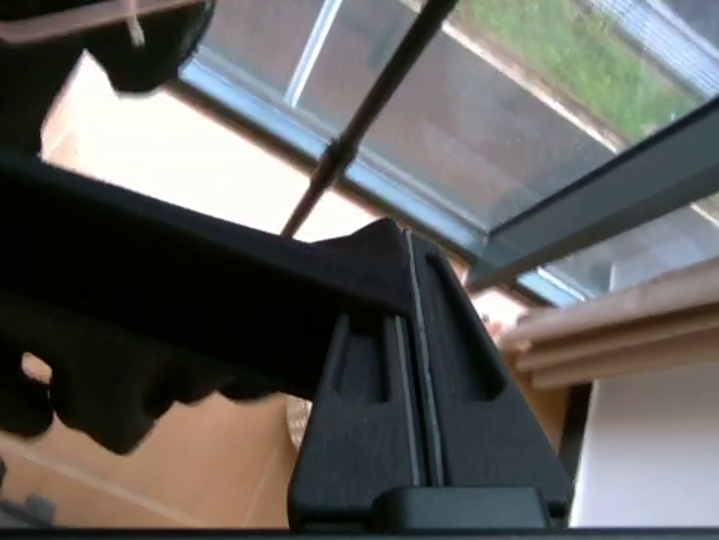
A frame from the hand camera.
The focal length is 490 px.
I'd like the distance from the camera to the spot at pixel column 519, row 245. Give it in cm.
138.1 centimetres.
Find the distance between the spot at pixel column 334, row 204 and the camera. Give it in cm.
139.8 centimetres.
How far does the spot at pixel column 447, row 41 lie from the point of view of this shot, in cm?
107.1 centimetres.
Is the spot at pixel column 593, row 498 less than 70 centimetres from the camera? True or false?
False.
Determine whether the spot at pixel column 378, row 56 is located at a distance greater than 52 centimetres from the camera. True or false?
True.
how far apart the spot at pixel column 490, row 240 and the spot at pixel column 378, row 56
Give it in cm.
66.8 centimetres.
